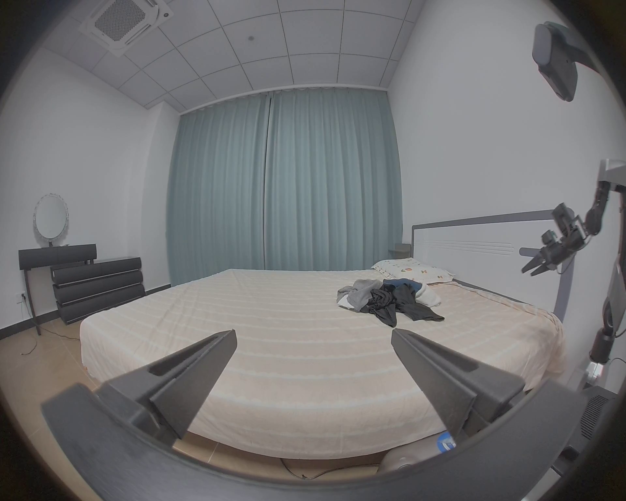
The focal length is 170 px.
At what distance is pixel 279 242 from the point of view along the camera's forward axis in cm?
200.4

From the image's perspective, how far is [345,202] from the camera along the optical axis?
1.938 meters

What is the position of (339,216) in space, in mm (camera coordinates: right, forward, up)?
(324, 1954, 396)

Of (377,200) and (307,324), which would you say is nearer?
(307,324)

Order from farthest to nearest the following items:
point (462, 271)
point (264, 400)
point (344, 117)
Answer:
1. point (344, 117)
2. point (462, 271)
3. point (264, 400)

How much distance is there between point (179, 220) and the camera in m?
2.038

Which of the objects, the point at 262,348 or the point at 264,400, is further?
the point at 262,348

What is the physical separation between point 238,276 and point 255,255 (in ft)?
2.187

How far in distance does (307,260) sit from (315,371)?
5.423 feet

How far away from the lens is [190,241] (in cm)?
204.9

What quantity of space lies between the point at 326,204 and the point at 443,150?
1306mm

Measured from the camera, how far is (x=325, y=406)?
26.2 cm

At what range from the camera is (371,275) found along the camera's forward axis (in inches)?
54.84

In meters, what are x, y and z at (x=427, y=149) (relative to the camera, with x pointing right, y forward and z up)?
(1.079, 1.248, 0.941)

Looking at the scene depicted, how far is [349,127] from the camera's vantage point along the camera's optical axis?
6.121ft

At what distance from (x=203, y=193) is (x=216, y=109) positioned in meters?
1.406

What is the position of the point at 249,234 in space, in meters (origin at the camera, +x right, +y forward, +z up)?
(-0.776, 2.004, 0.202)

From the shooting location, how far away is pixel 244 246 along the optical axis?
2.017m

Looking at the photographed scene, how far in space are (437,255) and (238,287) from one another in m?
1.549

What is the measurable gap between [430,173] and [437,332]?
1.435m

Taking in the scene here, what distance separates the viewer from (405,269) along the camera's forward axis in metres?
1.122

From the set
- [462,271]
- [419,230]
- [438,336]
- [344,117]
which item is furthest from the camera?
[344,117]

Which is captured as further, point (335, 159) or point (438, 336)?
point (335, 159)
